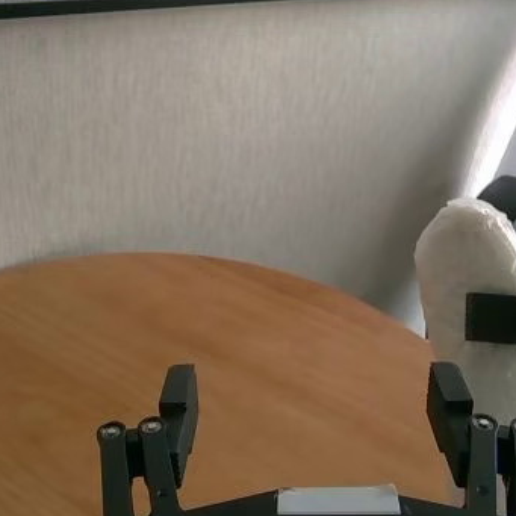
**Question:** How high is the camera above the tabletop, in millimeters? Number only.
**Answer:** 354

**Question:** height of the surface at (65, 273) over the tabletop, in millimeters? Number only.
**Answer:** 0

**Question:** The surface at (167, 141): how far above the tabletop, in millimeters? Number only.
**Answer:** 88

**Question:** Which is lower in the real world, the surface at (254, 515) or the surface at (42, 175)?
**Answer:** surface at (42, 175)

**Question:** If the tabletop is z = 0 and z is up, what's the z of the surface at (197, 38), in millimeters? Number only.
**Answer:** 197

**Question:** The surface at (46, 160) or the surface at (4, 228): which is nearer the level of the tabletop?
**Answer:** surface at (4, 228)

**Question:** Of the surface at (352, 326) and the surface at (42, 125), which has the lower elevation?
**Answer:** surface at (352, 326)

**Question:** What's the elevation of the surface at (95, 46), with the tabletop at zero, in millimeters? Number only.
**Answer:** 201

